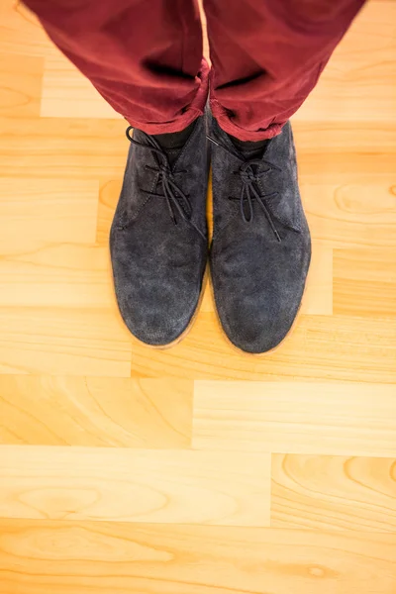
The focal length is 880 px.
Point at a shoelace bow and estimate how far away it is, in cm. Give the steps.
Position in the image: (250, 187)
Opposite edges: (211, 137), (279, 242)
Size in the image = √((279 − 211)² + (242 − 137)²) = 125 px
Real size ≈ 12.5 cm
Distance = focal length × real size / size in the image = 880 × 12.5 / 125 = 88.0 cm
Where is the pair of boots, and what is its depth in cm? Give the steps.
Position in the image: (237, 242)
Opposite edges: (199, 119), (237, 346)
Size in the image = √((237 − 199)² + (346 − 119)²) = 230 px
Real size ≈ 23.9 cm
Distance = focal length × real size / size in the image = 880 × 23.9 / 230 = 91.4 cm
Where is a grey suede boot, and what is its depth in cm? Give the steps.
Position in the image: (257, 240)
Opposite edges: (261, 350), (265, 145)
Size in the image = √((265 − 261)² + (350 − 145)²) = 205 px
Real size ≈ 21.3 cm
Distance = focal length × real size / size in the image = 880 × 21.3 / 205 = 91.4 cm
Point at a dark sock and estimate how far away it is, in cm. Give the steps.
Position in the image: (174, 141)
Opposite edges: (164, 148), (194, 124)
Size in the image = √((194 − 164)² + (148 − 124)²) = 38 px
Real size ≈ 3.8 cm
Distance = focal length × real size / size in the image = 880 × 3.8 / 38 = 88.0 cm
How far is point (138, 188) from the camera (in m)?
0.897
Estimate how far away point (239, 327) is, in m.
0.904
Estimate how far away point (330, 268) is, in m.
0.951
